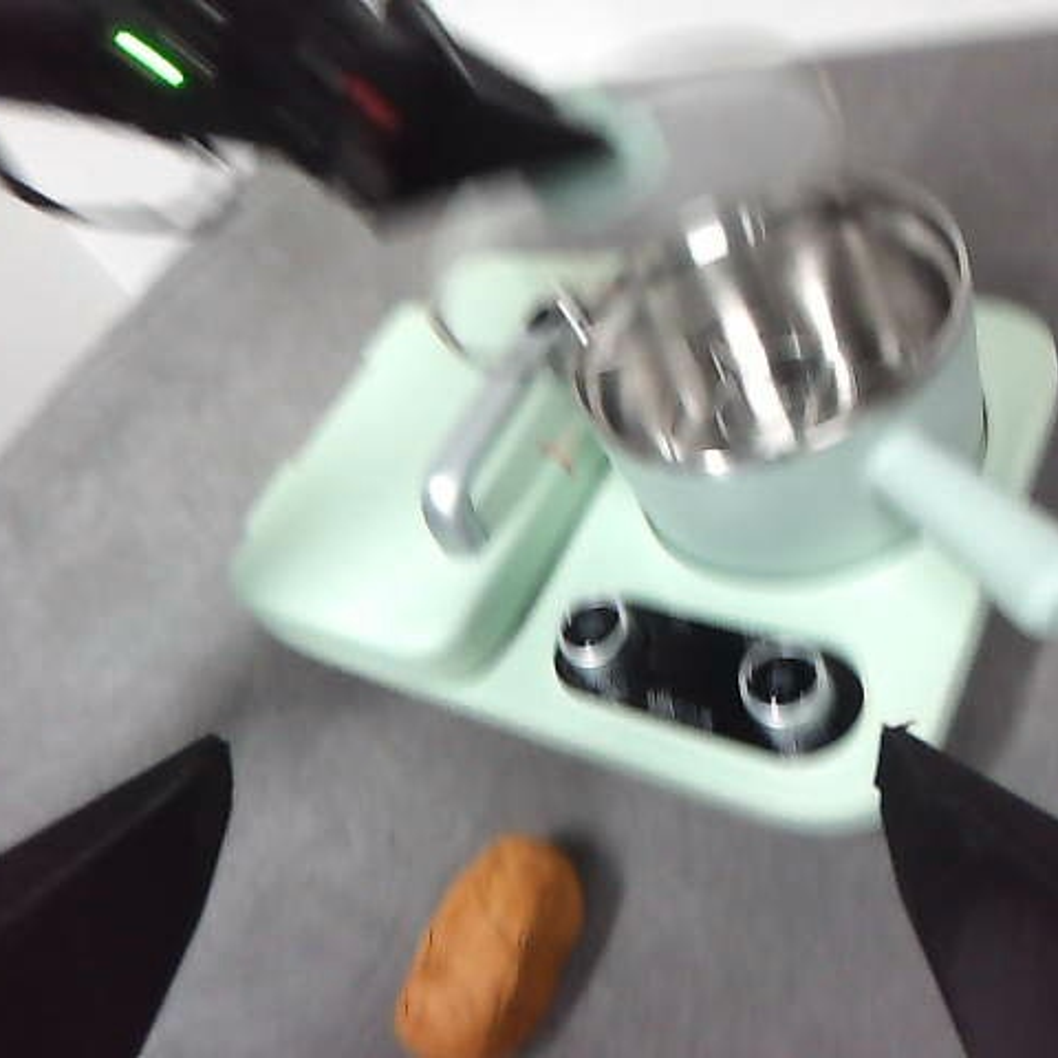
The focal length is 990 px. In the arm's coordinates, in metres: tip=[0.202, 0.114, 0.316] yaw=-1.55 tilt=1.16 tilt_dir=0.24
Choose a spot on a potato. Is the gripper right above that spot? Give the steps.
Potato: pixel (503, 931)
Spot straight below the gripper: below the image
Gap right in the image ≈ -0.138 m
Gap up in the image ≈ 0.081 m
Image right, in the arm's axes = (cos(yaw), sin(yaw)) = (cos(-1.55), sin(-1.55)) = (0.021, -1.000)
Image up, in the arm's axes = (-sin(yaw), cos(yaw)) = (1.000, 0.021)
Move = gap right * image right + gap up * image up = -0.138 * (0.021, -1.000) + 0.081 * (1.000, 0.021) = (0.078, 0.140) m
New position = tip + move = (0.202, 0.114) + (0.078, 0.140) = (0.280, 0.254) m
Length of the move = sqrt(0.078^2 + 0.140^2) = 0.160 m
Lined up (within 0.02 m)? 0.160 >= 0.02, so no
